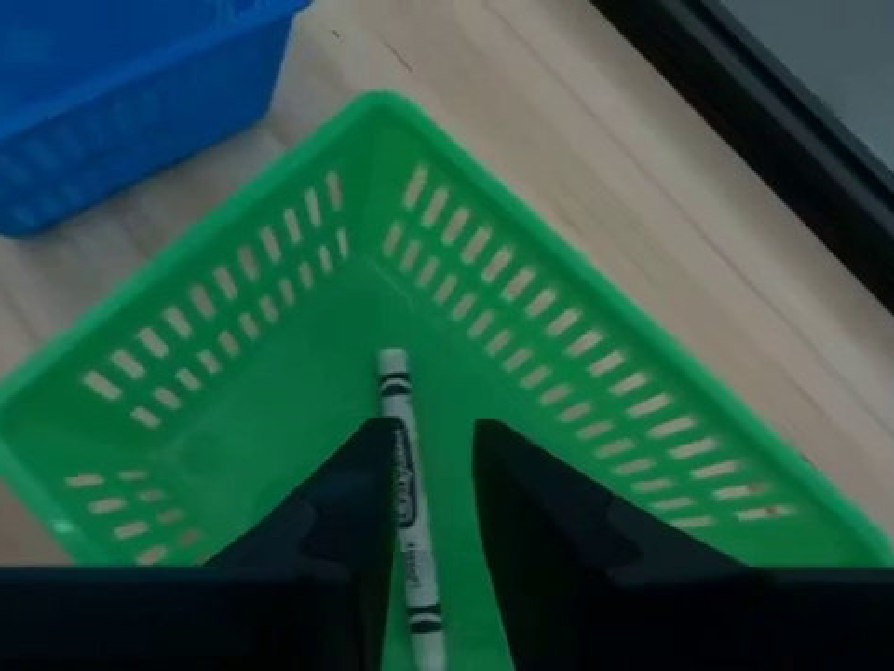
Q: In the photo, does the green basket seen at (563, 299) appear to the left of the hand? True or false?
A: False.
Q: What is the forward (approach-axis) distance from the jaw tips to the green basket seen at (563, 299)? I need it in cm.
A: 4.0
